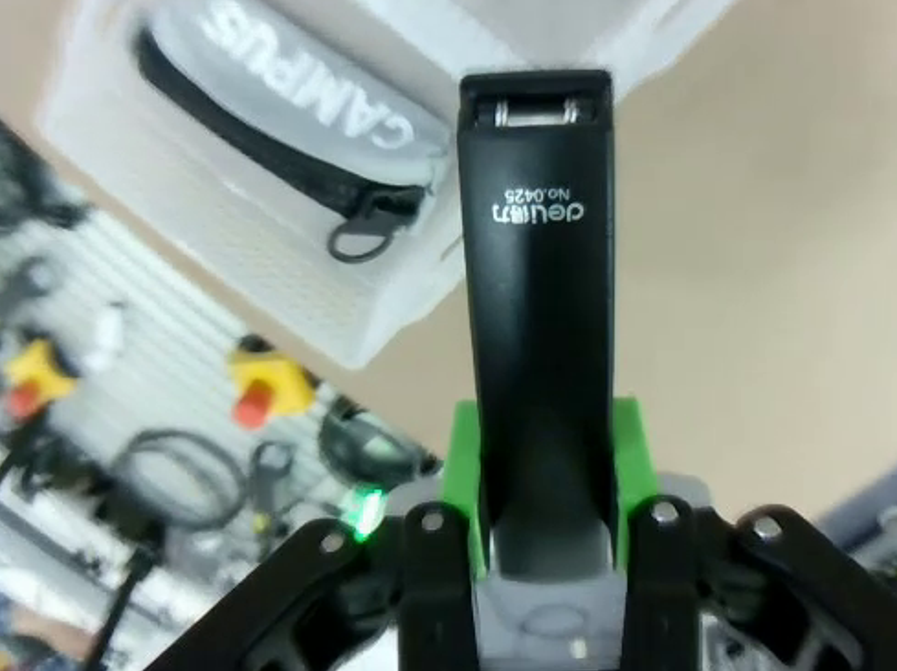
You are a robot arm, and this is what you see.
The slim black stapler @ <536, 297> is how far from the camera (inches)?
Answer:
5
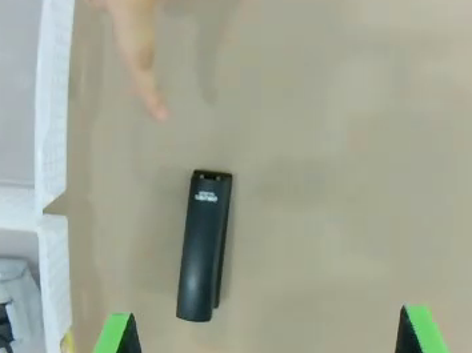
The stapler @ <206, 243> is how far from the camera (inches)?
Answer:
14
